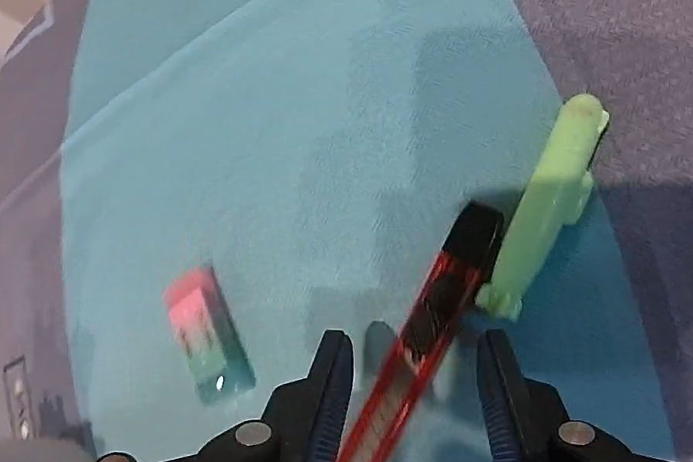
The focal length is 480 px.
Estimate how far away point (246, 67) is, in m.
0.185
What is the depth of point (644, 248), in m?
0.124
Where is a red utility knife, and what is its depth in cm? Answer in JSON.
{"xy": [414, 366], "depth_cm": 13.2}
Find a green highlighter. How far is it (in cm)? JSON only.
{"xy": [546, 203], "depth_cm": 12.6}
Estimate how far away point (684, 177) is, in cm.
12.4
